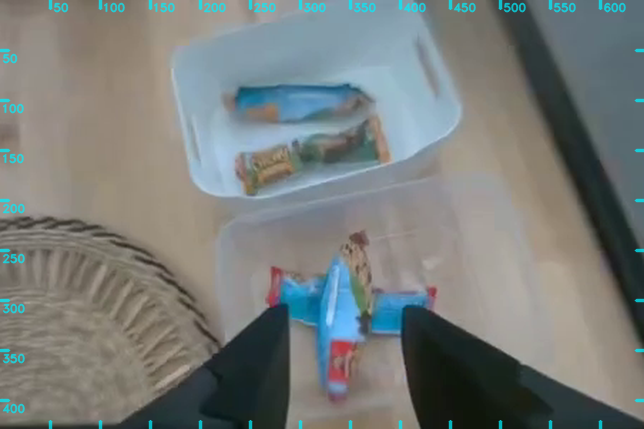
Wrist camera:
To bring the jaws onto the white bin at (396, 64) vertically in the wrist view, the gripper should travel 0.069 meters up.
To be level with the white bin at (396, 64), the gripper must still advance 0.319 meters.
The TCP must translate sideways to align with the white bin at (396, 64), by 0.068 meters to the right.
